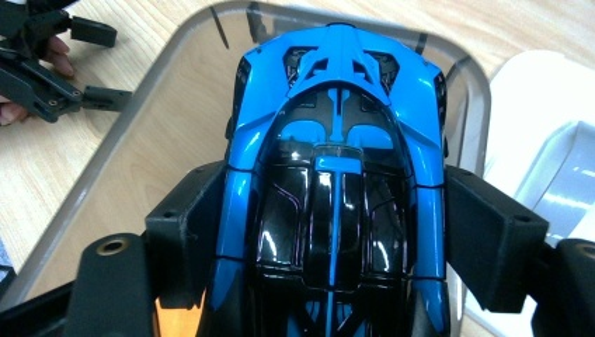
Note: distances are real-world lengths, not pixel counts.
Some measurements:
The direct distance between point (204,153) and point (149,89) works out to 13 centimetres.
Between point (310,319) and point (149,89), the object deeper in the scene is point (149,89).
From point (242,236) to point (310,319) it is 3 centimetres.
The depth of point (204,153) is 28 centimetres.
